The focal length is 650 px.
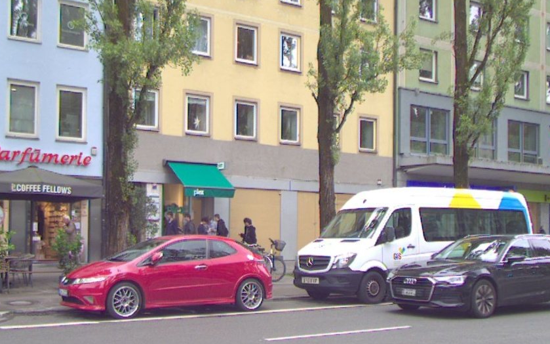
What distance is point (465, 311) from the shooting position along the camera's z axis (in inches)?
471

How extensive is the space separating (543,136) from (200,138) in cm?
2196

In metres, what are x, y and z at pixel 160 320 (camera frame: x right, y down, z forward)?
(-2.05, 2.55, 11.27)

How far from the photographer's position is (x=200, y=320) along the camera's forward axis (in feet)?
38.2

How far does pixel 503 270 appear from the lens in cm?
1251

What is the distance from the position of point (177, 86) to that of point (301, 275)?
484 inches

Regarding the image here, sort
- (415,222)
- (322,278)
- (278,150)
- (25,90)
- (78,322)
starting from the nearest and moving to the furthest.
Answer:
(78,322), (322,278), (415,222), (25,90), (278,150)

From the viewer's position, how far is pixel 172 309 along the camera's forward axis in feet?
38.4

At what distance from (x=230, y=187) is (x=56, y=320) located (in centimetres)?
1425

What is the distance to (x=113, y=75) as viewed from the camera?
16753 mm

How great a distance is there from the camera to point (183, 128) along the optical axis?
2484 centimetres

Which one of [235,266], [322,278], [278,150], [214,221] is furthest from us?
[278,150]

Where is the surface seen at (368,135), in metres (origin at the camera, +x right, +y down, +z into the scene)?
(4.24, -1.59, 30.83)

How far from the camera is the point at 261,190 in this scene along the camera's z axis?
26610mm

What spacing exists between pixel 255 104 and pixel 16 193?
38.1ft

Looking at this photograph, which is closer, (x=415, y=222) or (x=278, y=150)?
(x=415, y=222)

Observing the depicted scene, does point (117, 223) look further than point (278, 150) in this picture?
No

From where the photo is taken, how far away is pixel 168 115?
24.3 metres

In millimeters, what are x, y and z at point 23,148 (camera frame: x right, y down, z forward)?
(-8399, -777, 20935)

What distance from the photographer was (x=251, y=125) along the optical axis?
26.7 meters

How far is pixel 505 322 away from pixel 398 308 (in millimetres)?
2178

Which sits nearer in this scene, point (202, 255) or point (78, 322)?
point (78, 322)

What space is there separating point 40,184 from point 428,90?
872 inches
